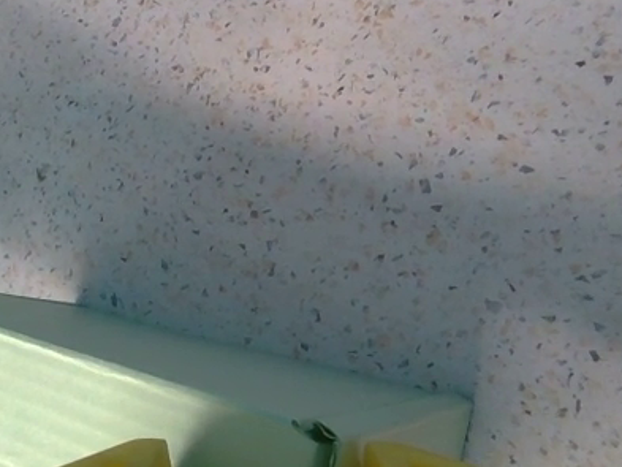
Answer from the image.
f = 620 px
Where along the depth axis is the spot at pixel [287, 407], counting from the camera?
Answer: Close to 9.7 cm.
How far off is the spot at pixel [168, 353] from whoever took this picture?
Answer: Depth: 14.3 cm.
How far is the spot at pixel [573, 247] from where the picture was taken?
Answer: 17.1 cm, roughly.
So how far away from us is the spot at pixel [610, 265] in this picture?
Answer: Its depth is about 16.7 cm.
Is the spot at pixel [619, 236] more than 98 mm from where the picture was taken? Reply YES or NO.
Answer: YES
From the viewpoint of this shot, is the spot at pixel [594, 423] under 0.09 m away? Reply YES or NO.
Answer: NO
